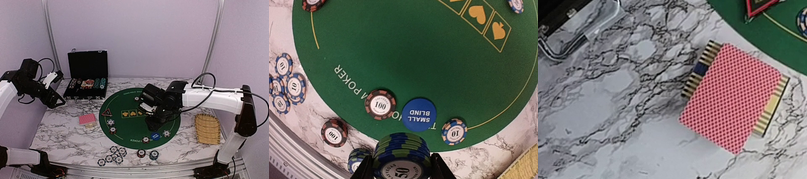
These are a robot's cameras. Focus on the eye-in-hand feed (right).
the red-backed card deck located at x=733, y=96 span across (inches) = 2.5
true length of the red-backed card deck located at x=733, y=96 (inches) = 3.5
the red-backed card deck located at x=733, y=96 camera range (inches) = 12.0
